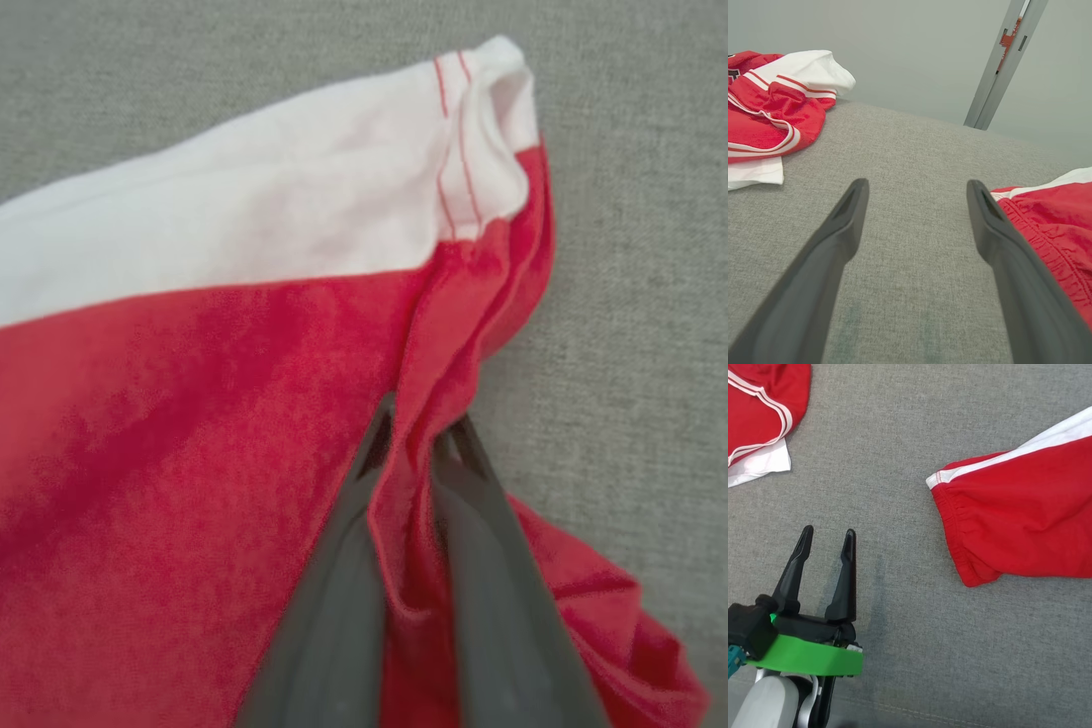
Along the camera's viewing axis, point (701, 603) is 8.2 cm out.
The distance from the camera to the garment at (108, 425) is 9.6 cm.
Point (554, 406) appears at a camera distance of 9.5 cm.
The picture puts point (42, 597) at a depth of 9.3 cm.
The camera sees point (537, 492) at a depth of 9.0 cm.
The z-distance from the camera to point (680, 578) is 8.3 cm.
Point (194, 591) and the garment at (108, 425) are 3.4 cm apart.
